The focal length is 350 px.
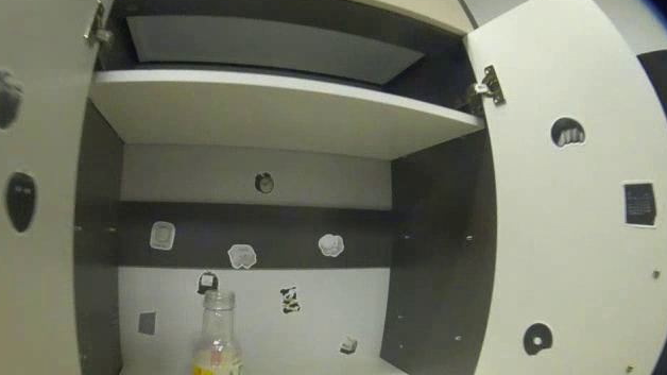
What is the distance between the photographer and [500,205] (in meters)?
0.396

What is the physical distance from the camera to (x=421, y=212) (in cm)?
56.4

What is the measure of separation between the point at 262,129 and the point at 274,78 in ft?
0.468

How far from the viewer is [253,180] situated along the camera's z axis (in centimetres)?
55.6

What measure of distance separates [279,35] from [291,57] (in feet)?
0.273

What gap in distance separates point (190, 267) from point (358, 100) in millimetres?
375

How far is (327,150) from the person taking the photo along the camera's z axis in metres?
0.600

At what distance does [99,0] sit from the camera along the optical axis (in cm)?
24.2

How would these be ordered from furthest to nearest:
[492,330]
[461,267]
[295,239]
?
[295,239] → [461,267] → [492,330]

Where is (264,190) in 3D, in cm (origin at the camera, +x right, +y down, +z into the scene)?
(-11.4, 0.6, 55.9)

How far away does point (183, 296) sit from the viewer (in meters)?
0.472

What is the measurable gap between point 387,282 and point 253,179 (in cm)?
32.7

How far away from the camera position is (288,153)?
0.591 metres

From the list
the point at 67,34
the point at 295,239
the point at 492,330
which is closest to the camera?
the point at 67,34

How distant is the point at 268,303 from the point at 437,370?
30.9 centimetres

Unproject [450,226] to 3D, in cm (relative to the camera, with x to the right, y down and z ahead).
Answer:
(18.0, 5.9, 49.0)

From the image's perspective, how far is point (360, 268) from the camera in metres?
0.600

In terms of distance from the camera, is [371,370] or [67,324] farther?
[371,370]

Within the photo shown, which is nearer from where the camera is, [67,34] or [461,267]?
[67,34]

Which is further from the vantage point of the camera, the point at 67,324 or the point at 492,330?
the point at 492,330

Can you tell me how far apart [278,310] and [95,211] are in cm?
35.0

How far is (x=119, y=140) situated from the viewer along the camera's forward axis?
0.447 metres

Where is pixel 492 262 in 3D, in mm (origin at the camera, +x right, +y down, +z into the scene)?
(211, 96, 396)
